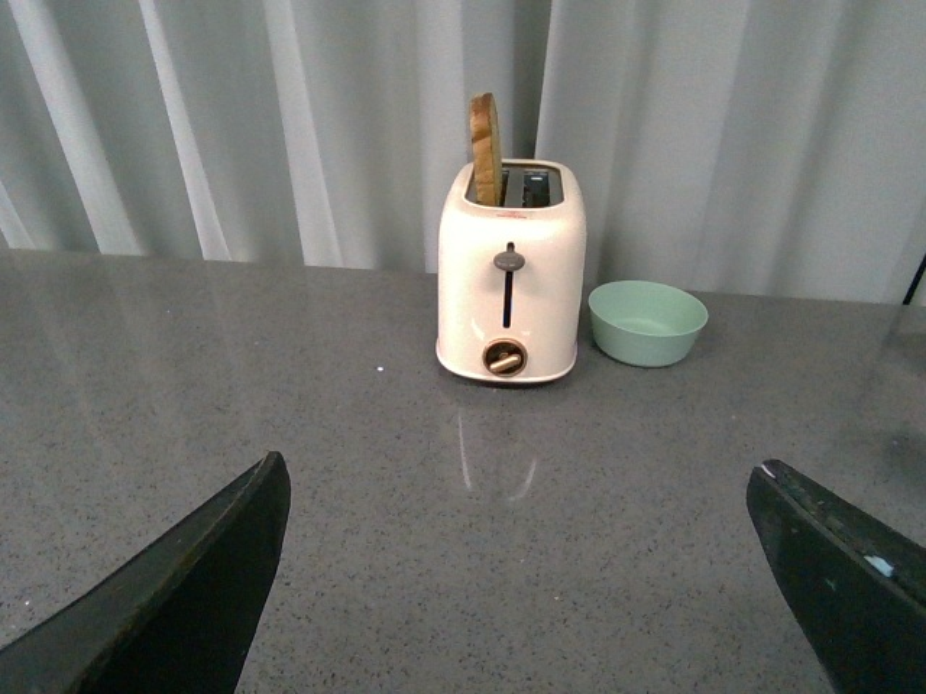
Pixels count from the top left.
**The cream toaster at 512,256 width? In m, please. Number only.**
0.121

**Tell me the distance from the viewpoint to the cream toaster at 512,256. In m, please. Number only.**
0.450

